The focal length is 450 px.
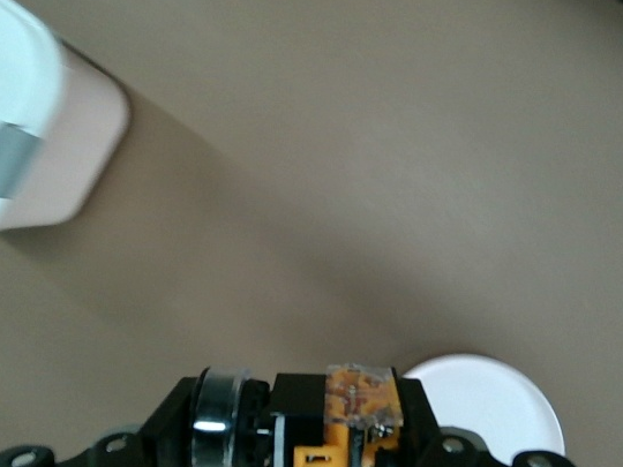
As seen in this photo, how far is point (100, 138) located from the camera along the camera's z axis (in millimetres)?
514

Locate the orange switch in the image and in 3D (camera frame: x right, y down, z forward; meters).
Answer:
(337, 456), at (0.007, 0.061, 0.122)

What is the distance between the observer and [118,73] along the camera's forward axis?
55.1cm

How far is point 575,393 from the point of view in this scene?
1.429 feet

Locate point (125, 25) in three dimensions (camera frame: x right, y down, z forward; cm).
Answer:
(-22.5, -25.2, 54.9)

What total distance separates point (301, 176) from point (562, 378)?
345 mm

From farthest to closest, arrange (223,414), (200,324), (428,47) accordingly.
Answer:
(200,324), (428,47), (223,414)

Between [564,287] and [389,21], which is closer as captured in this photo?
[564,287]

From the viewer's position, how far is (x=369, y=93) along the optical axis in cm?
48.1

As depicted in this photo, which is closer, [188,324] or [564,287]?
[564,287]

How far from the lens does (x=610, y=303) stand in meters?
0.43

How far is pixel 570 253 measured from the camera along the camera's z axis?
17.15 inches

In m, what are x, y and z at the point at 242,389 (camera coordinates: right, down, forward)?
(-0.021, 0.047, 0.136)

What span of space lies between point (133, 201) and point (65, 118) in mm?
128

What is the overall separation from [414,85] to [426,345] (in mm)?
277

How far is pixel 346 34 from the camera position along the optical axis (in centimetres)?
48.7

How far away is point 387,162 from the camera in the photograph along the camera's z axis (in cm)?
47.7

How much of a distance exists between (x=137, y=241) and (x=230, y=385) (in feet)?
1.48
